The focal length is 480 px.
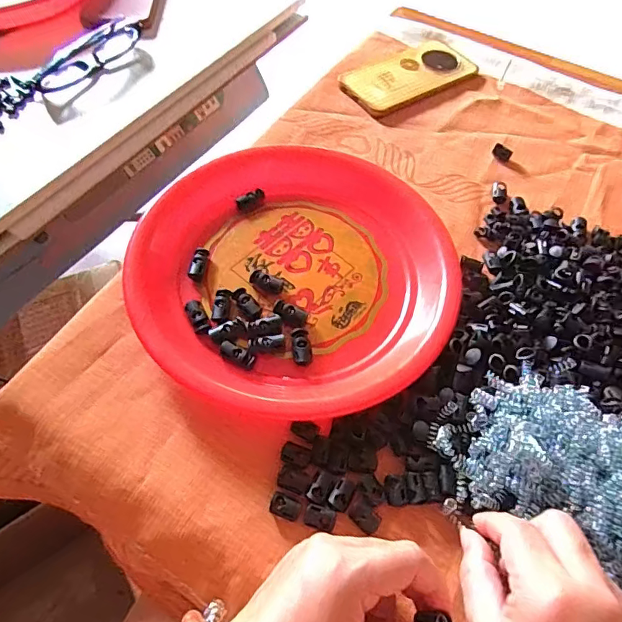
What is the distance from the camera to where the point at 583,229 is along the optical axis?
441 millimetres

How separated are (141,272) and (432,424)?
24.8 centimetres

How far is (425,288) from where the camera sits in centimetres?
39.1

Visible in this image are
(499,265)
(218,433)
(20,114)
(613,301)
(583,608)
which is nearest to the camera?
(583,608)

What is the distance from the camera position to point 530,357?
338 millimetres

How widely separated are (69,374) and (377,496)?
0.232 meters

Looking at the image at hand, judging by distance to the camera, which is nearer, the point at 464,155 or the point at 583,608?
the point at 583,608

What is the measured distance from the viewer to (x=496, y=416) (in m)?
0.312

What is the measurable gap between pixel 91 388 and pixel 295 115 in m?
0.346

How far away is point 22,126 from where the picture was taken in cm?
45.7

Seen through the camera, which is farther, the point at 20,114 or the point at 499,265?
the point at 20,114

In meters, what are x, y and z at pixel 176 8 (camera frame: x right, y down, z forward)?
(-0.159, -0.359, 0.565)

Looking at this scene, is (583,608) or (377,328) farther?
(377,328)

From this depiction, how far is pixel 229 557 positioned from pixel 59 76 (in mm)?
470

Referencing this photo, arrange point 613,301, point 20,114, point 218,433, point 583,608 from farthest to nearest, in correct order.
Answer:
point 20,114, point 613,301, point 218,433, point 583,608

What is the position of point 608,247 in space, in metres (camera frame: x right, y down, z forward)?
(0.268, -0.057, 0.430)

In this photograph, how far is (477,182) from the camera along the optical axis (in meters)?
0.474

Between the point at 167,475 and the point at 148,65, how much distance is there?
427 millimetres

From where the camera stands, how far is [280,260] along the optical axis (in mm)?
405

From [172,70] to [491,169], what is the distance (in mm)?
358

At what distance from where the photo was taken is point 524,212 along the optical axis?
44.8 cm

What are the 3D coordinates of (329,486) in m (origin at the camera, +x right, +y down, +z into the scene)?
(0.012, 0.115, 0.310)

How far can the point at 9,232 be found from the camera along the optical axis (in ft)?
1.337
